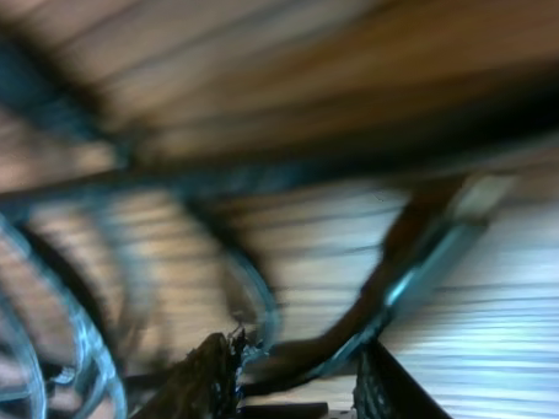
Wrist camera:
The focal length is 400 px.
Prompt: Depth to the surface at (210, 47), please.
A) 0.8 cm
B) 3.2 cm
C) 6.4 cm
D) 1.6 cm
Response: C

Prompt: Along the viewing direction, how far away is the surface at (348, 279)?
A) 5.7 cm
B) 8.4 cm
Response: B

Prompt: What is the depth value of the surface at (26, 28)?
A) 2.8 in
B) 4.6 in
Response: A

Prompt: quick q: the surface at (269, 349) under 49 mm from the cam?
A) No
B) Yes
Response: A

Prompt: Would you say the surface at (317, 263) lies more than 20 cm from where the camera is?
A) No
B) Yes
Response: A

